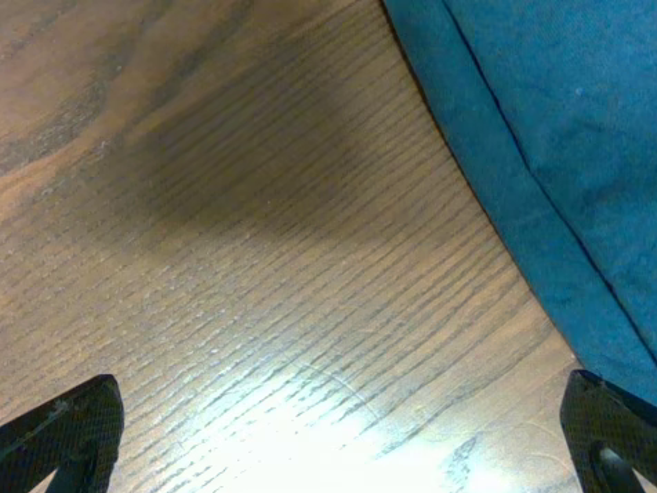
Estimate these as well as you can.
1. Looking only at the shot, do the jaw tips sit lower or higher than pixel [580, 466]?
higher
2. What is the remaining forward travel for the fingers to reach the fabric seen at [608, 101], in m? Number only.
0.118
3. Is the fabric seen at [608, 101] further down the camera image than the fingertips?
no
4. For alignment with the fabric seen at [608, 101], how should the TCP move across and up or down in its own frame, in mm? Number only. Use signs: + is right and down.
109, -50
